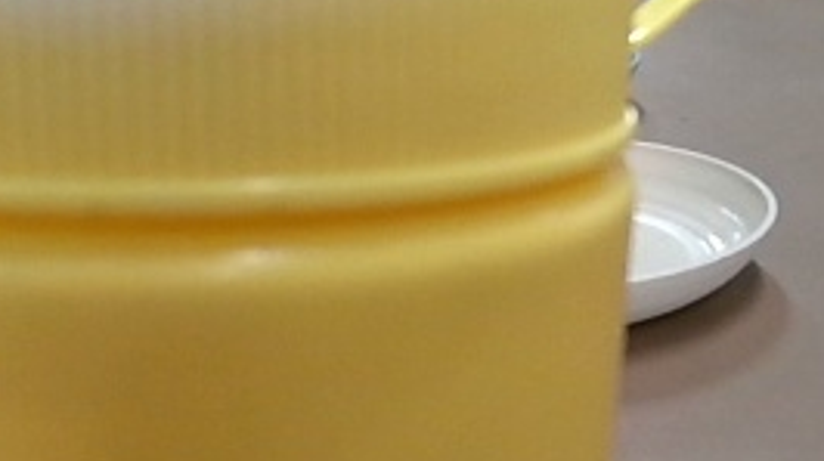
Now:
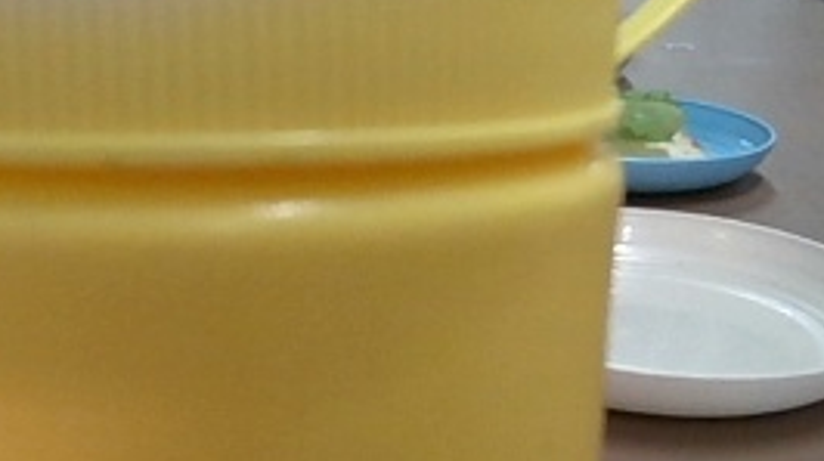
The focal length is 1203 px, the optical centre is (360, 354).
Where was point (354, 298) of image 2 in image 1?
moved
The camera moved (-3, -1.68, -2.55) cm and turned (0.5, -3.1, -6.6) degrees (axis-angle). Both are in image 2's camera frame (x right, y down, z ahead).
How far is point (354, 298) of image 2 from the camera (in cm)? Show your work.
In image 1: it moved, so can't triangulate
Depth ~ 6.9 cm
